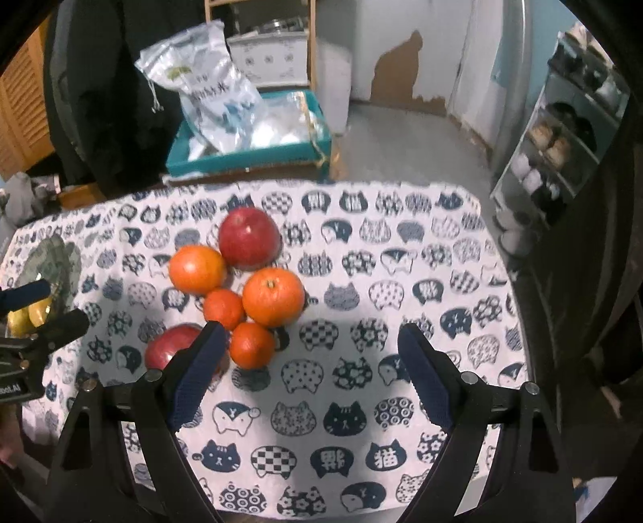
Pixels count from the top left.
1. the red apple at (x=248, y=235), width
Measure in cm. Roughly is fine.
7 centimetres
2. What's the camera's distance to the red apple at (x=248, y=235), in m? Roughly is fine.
0.25 metres
